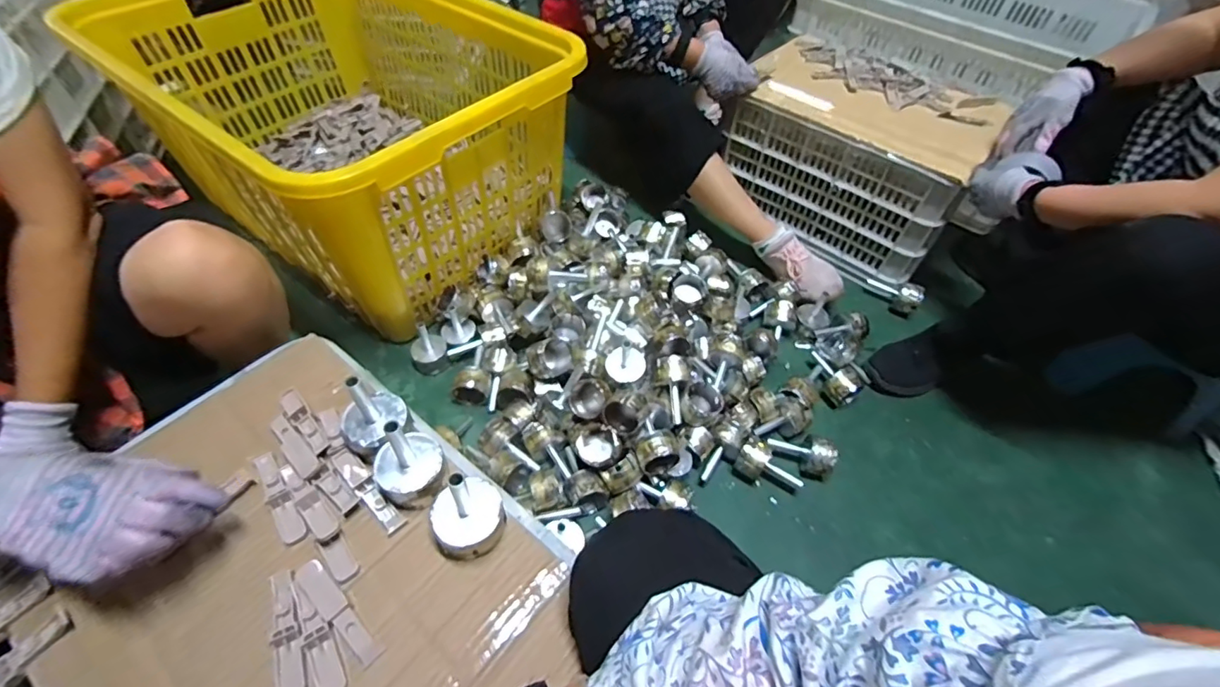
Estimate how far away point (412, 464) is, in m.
0.449
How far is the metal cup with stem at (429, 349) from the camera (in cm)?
93.5
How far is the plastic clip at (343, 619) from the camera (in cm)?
43.7
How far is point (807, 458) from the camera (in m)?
0.830
